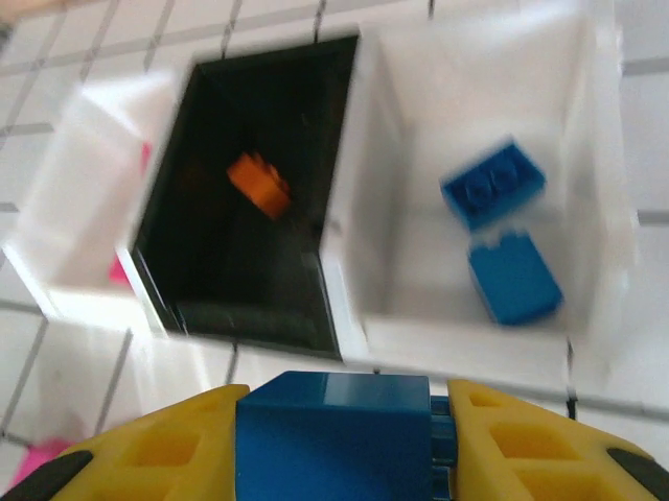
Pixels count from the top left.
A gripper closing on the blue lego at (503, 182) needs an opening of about 0.033 m.
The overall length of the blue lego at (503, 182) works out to 0.049 m.
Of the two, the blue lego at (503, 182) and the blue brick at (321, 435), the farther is the blue lego.
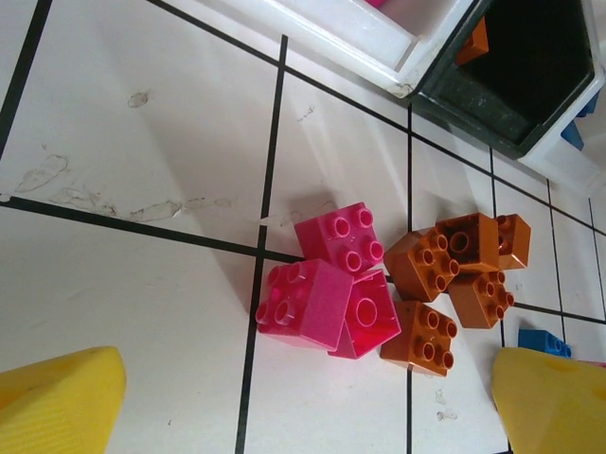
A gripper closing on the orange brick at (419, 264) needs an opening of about 0.036 m.
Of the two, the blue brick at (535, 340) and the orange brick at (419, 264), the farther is the blue brick.
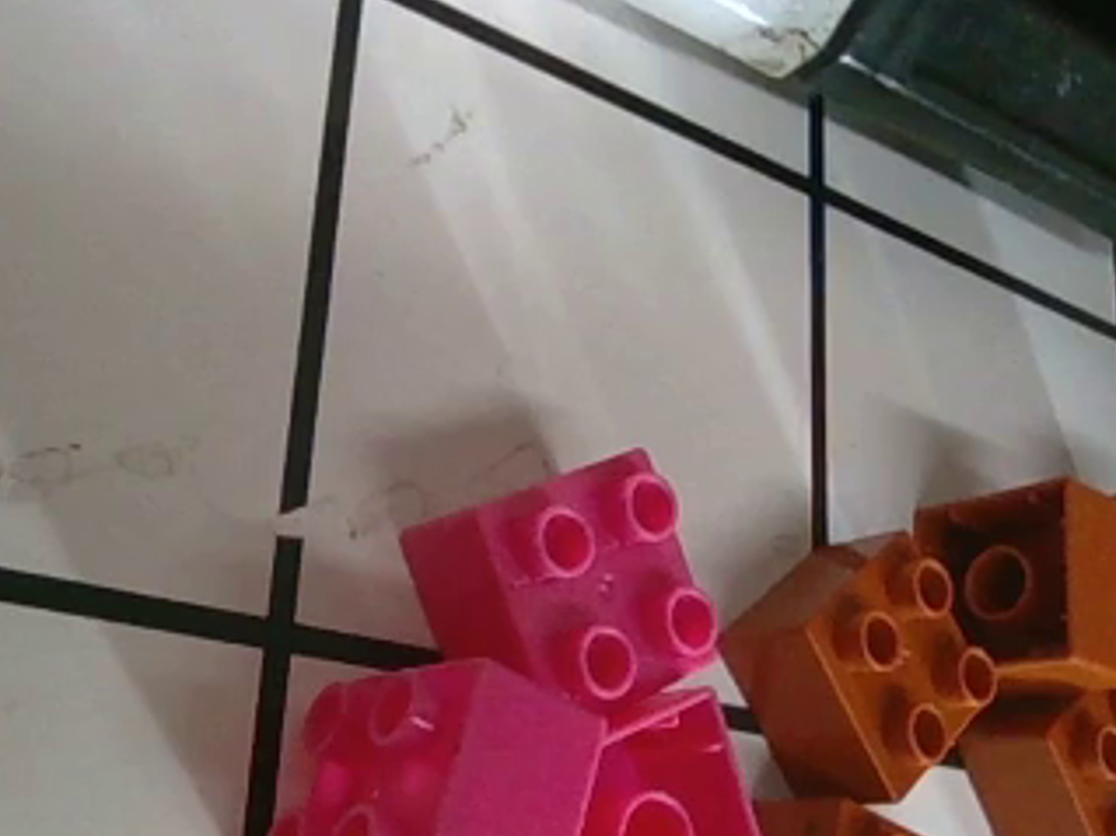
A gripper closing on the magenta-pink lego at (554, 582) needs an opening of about 0.036 m.
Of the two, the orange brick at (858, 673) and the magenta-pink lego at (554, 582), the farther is the orange brick.
